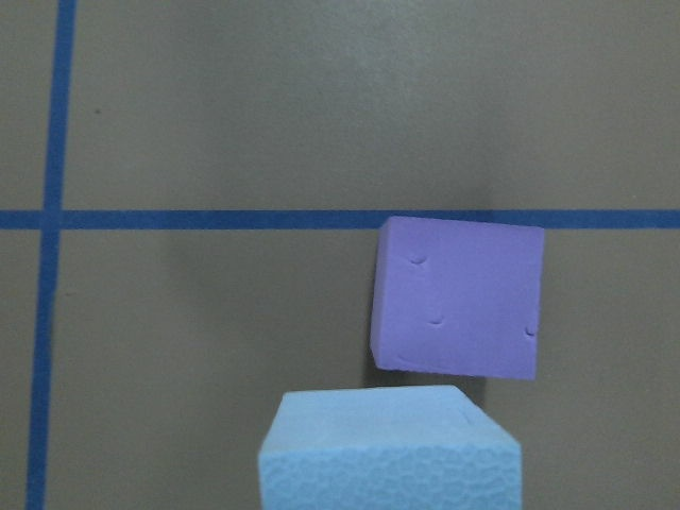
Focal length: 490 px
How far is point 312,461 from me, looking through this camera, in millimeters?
117

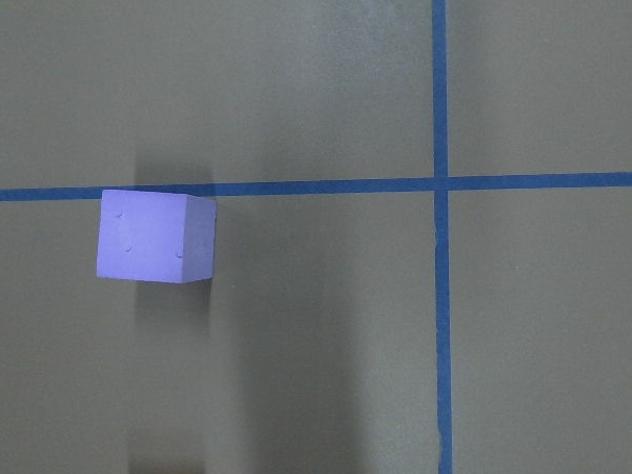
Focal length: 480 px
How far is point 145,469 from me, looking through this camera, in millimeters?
383

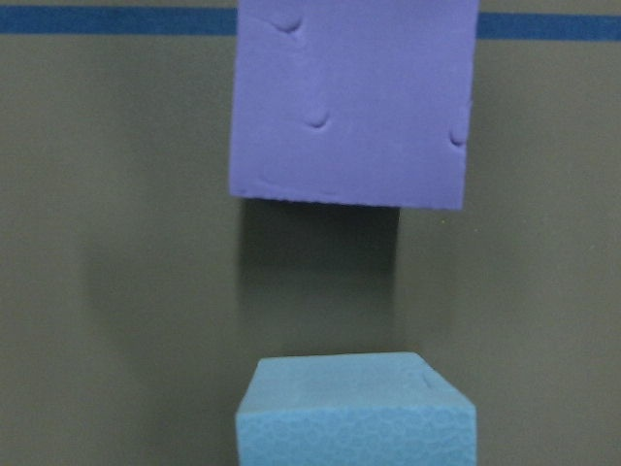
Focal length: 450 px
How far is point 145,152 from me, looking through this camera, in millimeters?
169

